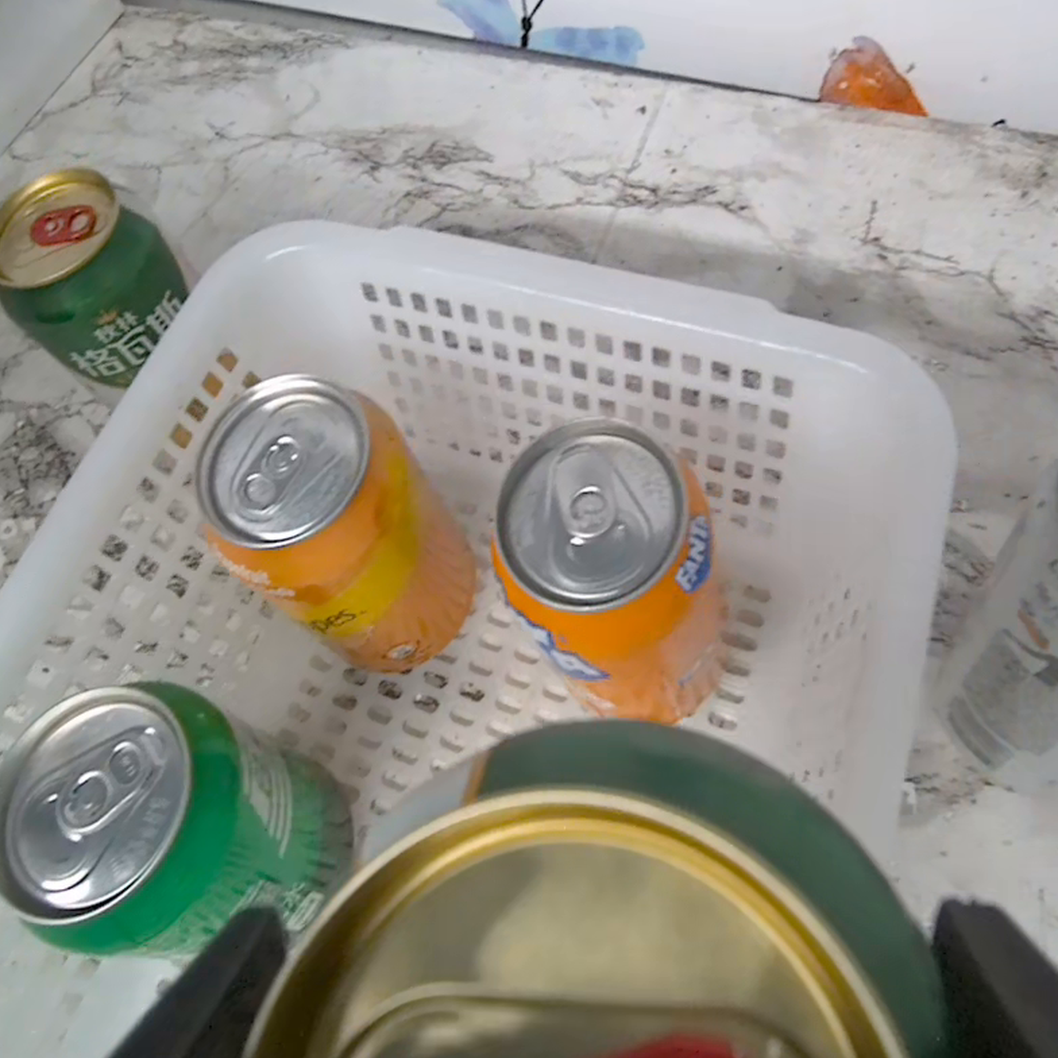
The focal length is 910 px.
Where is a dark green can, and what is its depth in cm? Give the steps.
Pixel: (87, 270)
Endpoints: (27, 334), (141, 216)
Apparent size = √((141 − 27)² + (334 − 216)²) = 164 px
Actual size ≈ 5.9 cm
Distance from the camera = focal length × actual size ÷ apparent size = 910 × 5.9 ÷ 164 = 32.7 cm
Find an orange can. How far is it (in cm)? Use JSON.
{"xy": [329, 522], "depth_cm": 25.5}
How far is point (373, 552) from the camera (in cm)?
27.1
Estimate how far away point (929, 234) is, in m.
0.420
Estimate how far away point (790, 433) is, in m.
0.304
